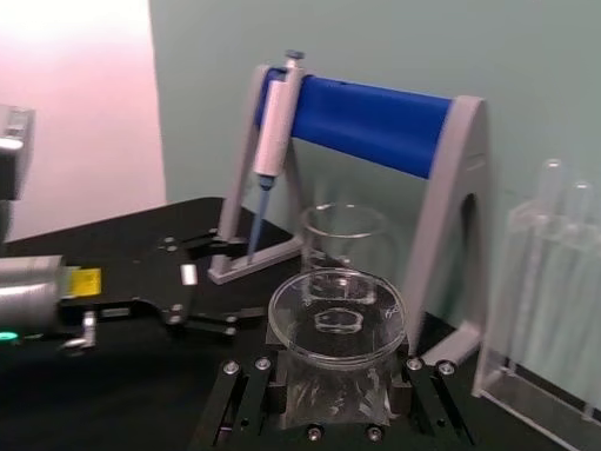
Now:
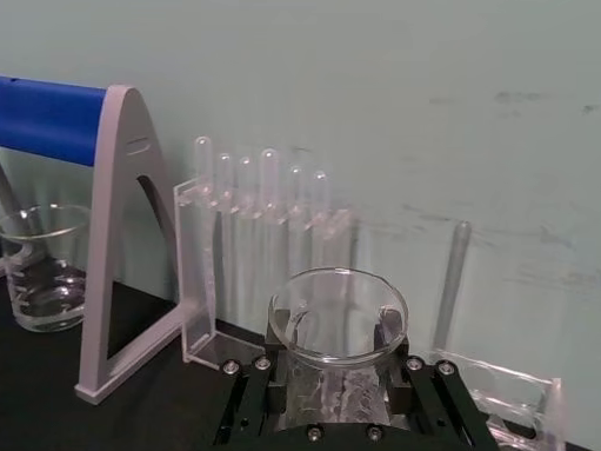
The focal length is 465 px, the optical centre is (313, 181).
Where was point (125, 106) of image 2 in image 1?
[475, 118]
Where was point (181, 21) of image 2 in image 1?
[527, 29]
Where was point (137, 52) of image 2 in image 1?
[461, 60]
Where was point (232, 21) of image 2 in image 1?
out of view
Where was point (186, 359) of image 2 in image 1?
[476, 393]
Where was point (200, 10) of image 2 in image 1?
[557, 16]
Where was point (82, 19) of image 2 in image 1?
[403, 26]
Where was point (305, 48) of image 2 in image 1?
out of view
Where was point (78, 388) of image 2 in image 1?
hidden
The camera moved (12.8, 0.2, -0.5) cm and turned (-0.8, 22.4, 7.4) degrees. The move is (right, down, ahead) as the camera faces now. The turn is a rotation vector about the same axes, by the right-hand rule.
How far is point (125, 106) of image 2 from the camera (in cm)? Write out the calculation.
Match in image 1: (475, 118)
Lens distortion: small
Corrected for the turn = (475, 118) rotated by (0.8, -22.4, -7.4) degrees = (278, 107)
Shift in x = 278 − 125 = 153 px
Pixels from centre = 278 − 313 = -35 px
Depth = (focal length × move right − pixels from centre × move ahead) / shift = (465 × 12.8 − (-35) × (-0.5)) / 153 = (5952 − 17.5) / 153 = 5934.5 / 153 = 38.8 cm
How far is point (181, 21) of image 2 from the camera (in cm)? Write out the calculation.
Match in image 1: (527, 29)
Lens distortion: small
Corrected for the turn = (527, 29) rotated by (0.8, -22.4, -7.4) degrees = (313, 22)
Shift in x = 313 − 181 = 132 px
Pixels from centre = 313 − 313 = 0 px
Depth = (focal length × move right − pixels from centre × move ahead) / shift = (465 × 12.8 − 0 × (-0.5)) / 132 = (5952 − 0) / 132 = 5952 / 132 = 45.1 cm
